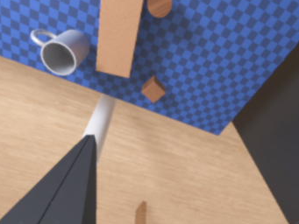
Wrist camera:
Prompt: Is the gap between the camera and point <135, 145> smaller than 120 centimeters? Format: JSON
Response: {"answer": false}

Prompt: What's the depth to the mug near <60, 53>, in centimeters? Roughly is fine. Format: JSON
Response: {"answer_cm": 44}

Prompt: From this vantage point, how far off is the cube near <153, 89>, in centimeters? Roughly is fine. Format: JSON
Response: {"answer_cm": 47}

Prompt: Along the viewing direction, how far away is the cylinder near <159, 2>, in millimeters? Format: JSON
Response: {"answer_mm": 357}

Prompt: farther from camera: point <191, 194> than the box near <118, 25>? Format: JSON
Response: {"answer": true}

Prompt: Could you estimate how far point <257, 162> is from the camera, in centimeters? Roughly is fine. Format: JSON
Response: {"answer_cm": 58}

